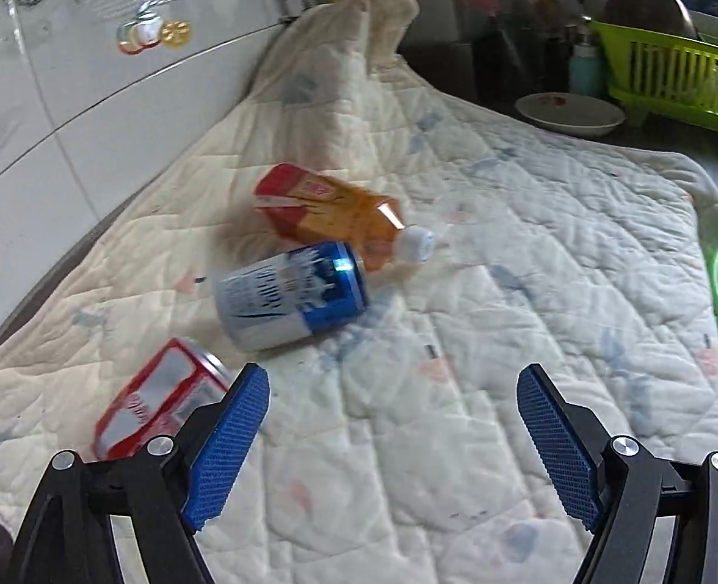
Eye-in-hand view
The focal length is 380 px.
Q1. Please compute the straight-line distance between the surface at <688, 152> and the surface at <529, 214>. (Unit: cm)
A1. 36.3cm

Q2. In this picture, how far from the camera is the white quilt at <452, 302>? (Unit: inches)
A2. 11.4in

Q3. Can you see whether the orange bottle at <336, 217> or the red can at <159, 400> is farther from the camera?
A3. the orange bottle

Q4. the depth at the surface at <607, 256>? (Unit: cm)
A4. 27.5cm

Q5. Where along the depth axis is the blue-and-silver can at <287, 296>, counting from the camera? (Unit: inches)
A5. 10.2in

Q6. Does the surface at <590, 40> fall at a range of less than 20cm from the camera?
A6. no

